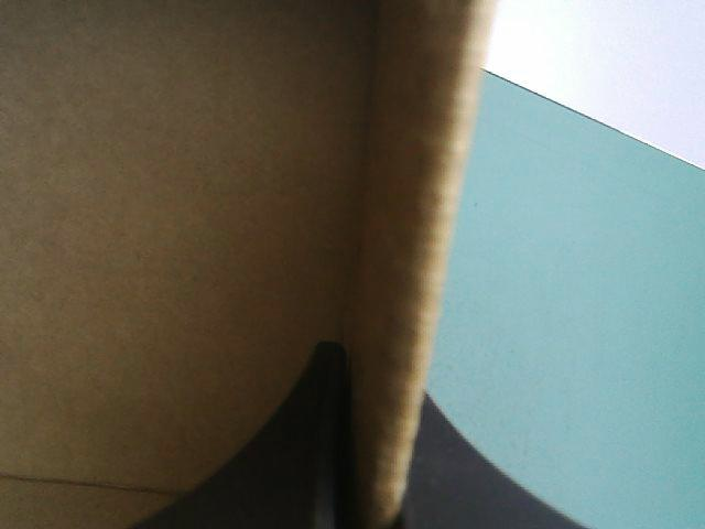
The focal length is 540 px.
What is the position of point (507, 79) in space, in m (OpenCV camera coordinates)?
(0.147, -0.149, 0.514)

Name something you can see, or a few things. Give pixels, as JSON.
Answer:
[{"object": "raised box wall", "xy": [414, 220]}]

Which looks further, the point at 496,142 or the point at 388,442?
the point at 496,142

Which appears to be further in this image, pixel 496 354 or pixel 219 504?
pixel 496 354

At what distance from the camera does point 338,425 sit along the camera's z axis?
0.092m

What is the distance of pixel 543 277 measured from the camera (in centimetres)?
45.5

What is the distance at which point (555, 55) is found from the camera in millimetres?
536

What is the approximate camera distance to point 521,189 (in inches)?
18.83

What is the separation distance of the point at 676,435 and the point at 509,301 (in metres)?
0.174

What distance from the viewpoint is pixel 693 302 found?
49.3 cm

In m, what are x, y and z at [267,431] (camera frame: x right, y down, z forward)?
(-0.013, 0.029, 0.083)

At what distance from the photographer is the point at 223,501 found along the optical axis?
6.4 centimetres

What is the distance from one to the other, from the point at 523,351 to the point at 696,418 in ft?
0.541

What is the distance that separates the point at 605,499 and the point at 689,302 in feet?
0.644

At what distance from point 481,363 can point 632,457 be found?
0.141 meters

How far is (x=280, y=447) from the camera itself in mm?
78

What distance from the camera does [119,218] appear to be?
0.486ft

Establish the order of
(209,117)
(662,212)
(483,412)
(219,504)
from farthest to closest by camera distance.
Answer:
(662,212) → (483,412) → (209,117) → (219,504)
